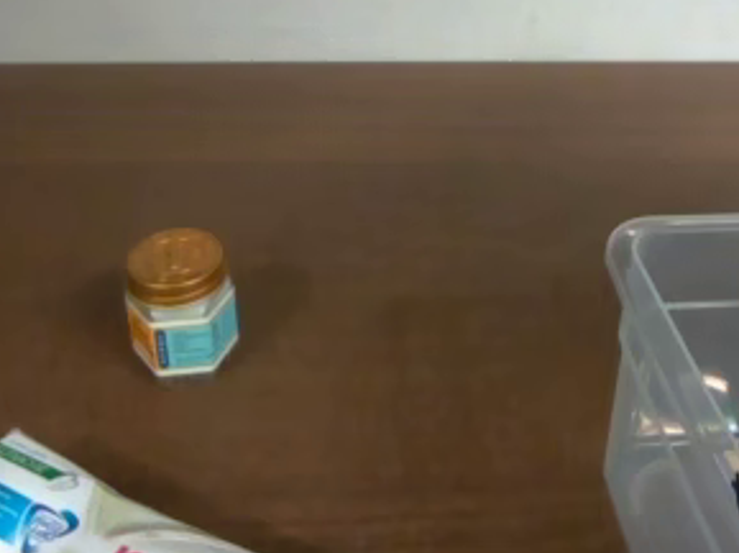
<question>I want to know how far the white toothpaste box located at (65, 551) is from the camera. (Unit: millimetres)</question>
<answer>238</answer>
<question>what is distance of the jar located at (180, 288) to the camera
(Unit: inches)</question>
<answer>12.7</answer>
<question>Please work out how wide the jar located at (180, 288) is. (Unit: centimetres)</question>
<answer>4.3</answer>
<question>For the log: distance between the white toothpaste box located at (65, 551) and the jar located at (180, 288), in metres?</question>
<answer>0.107</answer>
